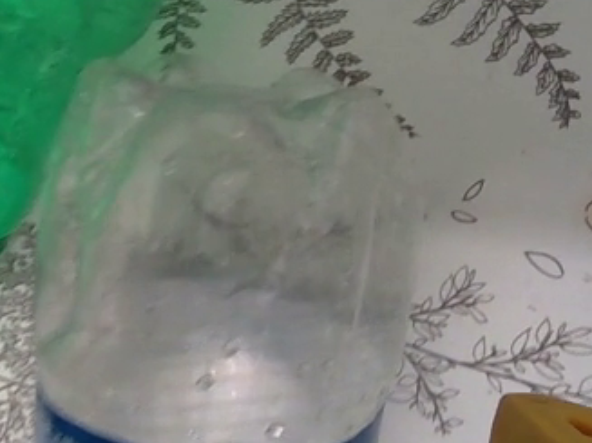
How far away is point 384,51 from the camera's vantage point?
137mm

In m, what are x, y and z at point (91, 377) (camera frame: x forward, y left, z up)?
(0.097, 0.028, -0.021)

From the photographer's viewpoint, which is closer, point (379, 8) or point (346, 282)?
point (346, 282)

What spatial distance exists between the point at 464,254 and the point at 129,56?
0.078 metres

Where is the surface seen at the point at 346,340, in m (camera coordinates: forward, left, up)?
(0.103, -0.007, -0.017)

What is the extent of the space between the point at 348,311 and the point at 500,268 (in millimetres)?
53

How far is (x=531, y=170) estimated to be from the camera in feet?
0.457

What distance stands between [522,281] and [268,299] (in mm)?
67

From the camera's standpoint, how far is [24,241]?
152mm

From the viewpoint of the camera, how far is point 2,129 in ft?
0.348

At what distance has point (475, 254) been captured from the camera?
0.144 m

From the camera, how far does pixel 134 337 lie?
9.6 cm

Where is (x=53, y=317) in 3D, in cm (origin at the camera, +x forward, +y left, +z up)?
(10.2, 3.5, -1.4)

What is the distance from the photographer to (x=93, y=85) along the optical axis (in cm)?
10.9

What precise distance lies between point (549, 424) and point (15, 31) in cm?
8.7

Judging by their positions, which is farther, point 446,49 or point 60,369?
point 446,49

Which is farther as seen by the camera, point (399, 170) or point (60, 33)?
point (399, 170)

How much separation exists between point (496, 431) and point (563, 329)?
0.055m

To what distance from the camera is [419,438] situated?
0.153 meters

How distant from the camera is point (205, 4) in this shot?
13.8 cm
